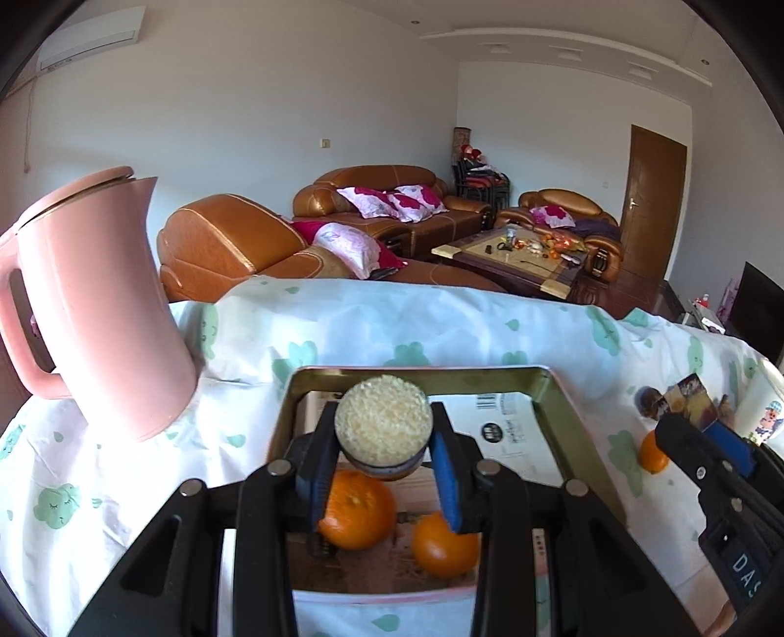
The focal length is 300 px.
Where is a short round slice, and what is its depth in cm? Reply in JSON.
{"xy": [382, 422], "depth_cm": 10.0}
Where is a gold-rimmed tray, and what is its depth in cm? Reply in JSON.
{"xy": [563, 407], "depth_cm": 18.8}
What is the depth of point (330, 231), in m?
1.260
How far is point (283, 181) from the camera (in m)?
2.204
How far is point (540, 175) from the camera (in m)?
3.329
